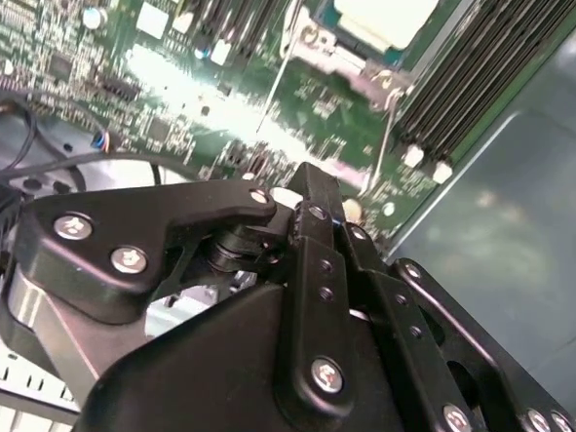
Question: I want to know how far the cpu at <391, 6> is from the camera. Use cm.
Answer: 18 centimetres

Question: Tell me the distance from the camera to the thin metal lever at <275, 85>. Use cm.
Answer: 21 centimetres

Question: Using depth, how far is the cpu at <391, 6> from the thin metal lever at <275, 85> in cm?
Answer: 7 centimetres

Question: If I'm looking through this camera, how far away is the spot at pixel <430, 289> in cm?
Answer: 12 centimetres

Question: Is the distance from the camera to the spot at pixel <400, 361> smaller than the distance from the camera to the spot at pixel <239, 0>?
Answer: Yes

Question: Could you tell me how far apart the spot at pixel <5, 173> and the spot at pixel <430, 289> really are in cm?
Answer: 23 centimetres

Question: How far is the spot at pixel <438, 262> from where the picture was taken in cm?
Answer: 22 centimetres

